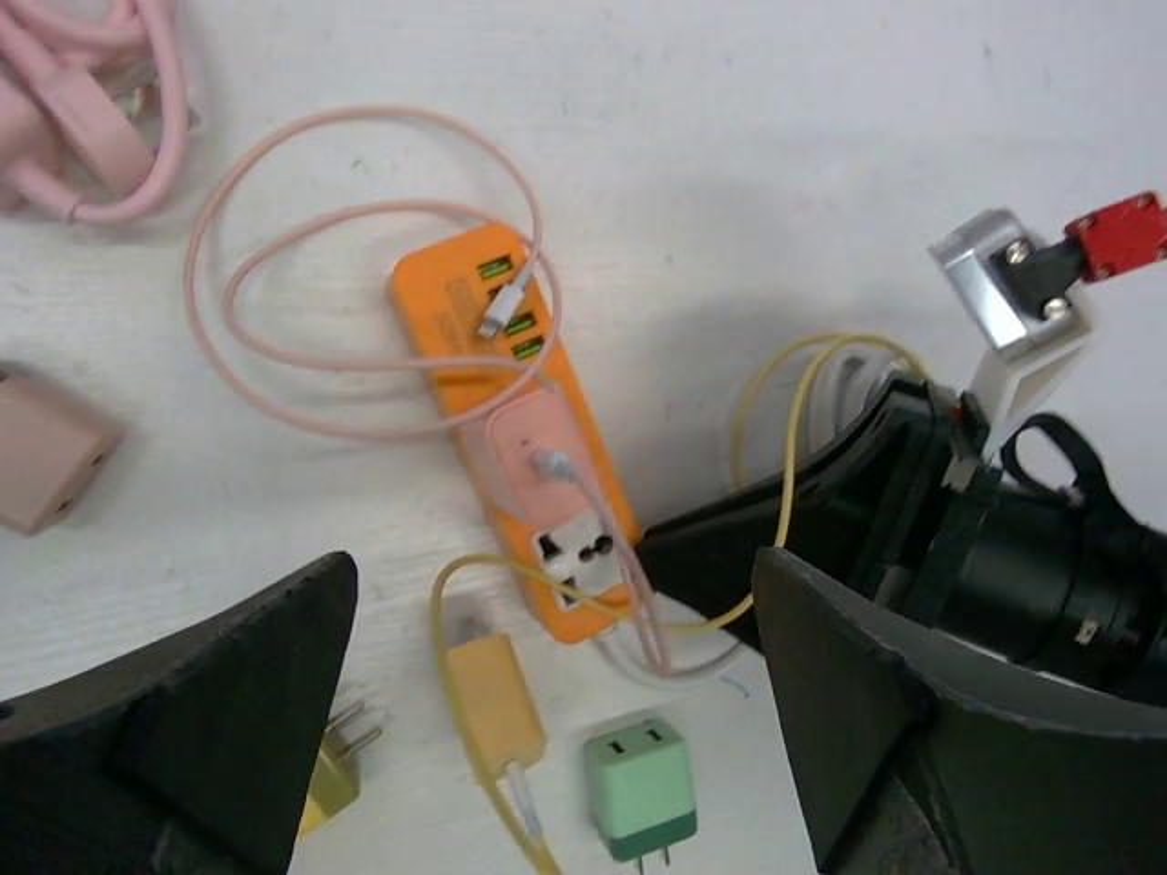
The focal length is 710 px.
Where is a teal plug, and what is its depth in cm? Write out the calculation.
Location: (639, 764)
Endpoints: (591, 806), (691, 786)
Span in pixels = sqrt((691 - 591)**2 + (806 - 786)**2) = 102 px
Real span ~ 4.3 cm
Depth = focal length * real span / span in pixels = 710 * 4.3 / 102 = 29.9 cm
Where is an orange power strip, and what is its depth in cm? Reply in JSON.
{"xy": [444, 283], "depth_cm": 25.1}
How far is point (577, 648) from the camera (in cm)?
30.7
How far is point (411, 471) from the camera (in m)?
0.28
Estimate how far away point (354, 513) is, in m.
0.27
